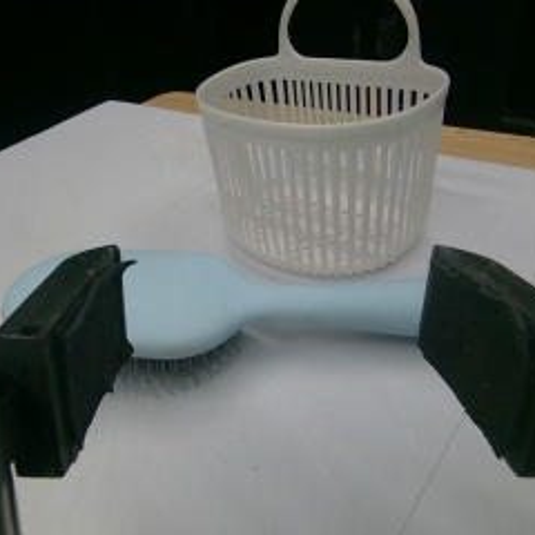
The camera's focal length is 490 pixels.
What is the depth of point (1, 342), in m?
0.069
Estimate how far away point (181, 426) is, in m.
0.210
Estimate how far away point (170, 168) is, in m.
0.424
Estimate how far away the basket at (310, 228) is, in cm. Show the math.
Real size ≈ 11.7 cm
Opposite edges: (208, 138), (438, 138)
Apparent size = 438 − 208 = 230 px
Distance from the camera = focal length × real size ÷ apparent size = 490 × 11.7 ÷ 230 = 24.9 cm
